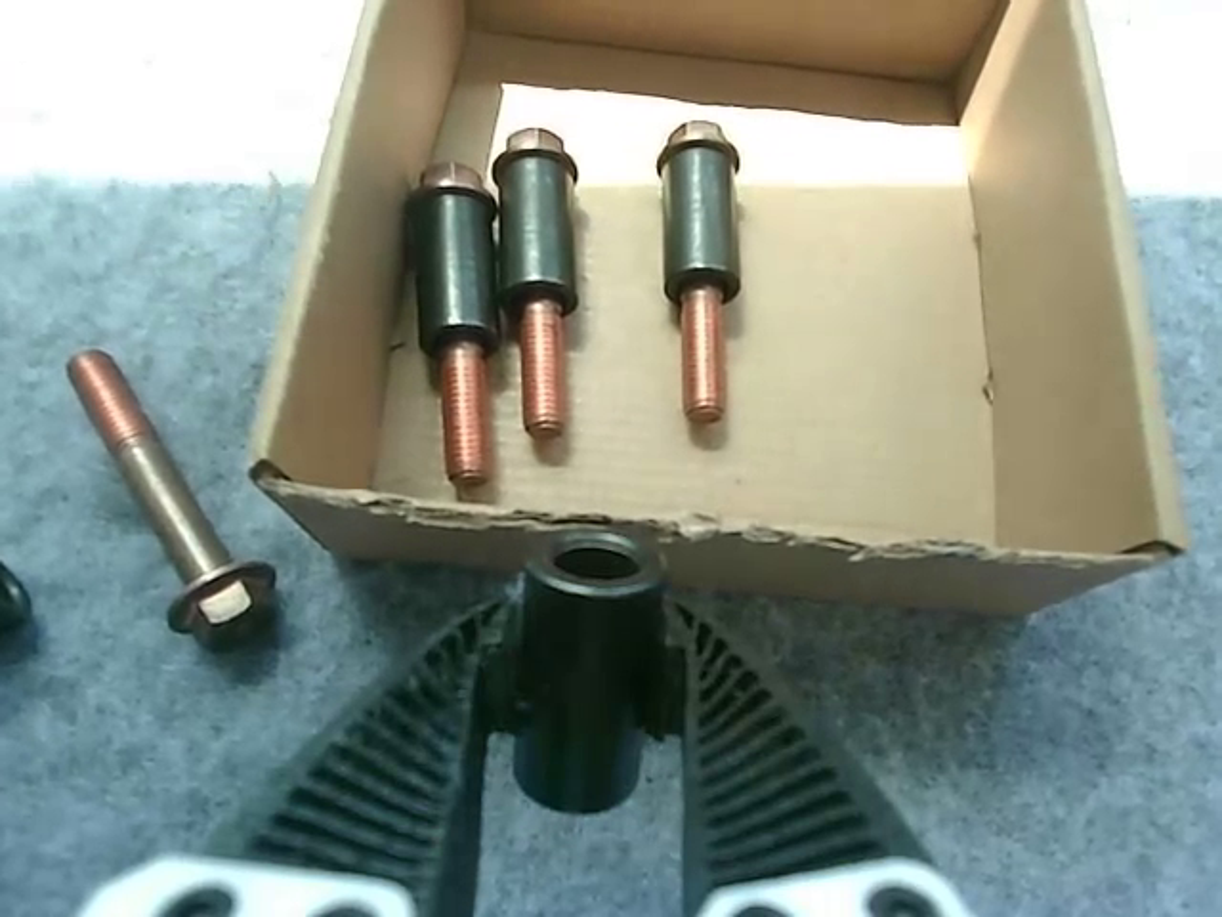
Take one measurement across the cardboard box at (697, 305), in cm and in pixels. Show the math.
True span ≈ 15.4 cm
Opposite edges: (285, 305), (1142, 305)
Apparent span = 1142 - 285 = 857 px
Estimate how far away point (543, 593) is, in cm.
10.9
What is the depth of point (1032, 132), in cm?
20.1
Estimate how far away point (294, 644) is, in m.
0.175
